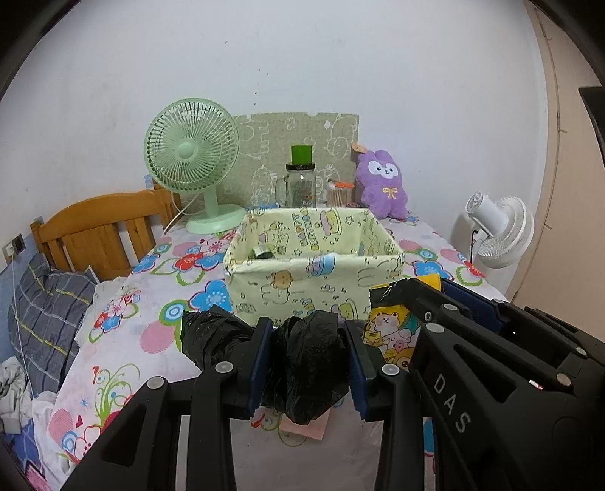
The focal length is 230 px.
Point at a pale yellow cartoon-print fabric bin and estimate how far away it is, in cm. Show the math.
Position in the image: (314, 280)
Opposite edges: (224, 268), (405, 261)
Size in the image = √((405 − 224)² + (268 − 261)²) = 181 px
True size ≈ 18.8 cm
Depth = focal length × true size / size in the image = 230 × 18.8 / 181 = 23.9 cm
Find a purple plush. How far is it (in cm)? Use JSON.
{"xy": [382, 185], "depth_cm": 56.8}
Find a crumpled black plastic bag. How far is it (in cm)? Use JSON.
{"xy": [308, 359], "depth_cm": 8.8}
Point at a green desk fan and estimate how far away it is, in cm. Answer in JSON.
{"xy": [193, 159], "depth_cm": 39.4}
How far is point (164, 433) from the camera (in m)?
0.045
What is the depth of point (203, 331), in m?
0.110
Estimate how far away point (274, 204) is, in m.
0.685
